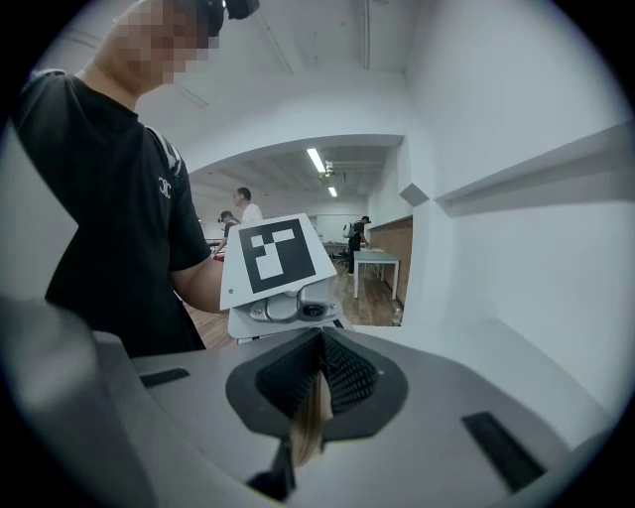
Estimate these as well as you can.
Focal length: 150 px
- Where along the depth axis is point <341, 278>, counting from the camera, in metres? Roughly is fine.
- 4.13 m
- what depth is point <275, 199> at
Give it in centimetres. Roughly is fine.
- 561 cm
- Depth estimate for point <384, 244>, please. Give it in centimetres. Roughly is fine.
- 374 cm
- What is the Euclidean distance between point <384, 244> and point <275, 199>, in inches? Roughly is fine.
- 172 in
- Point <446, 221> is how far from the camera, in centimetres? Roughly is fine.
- 103 cm
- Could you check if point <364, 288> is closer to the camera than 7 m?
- Yes
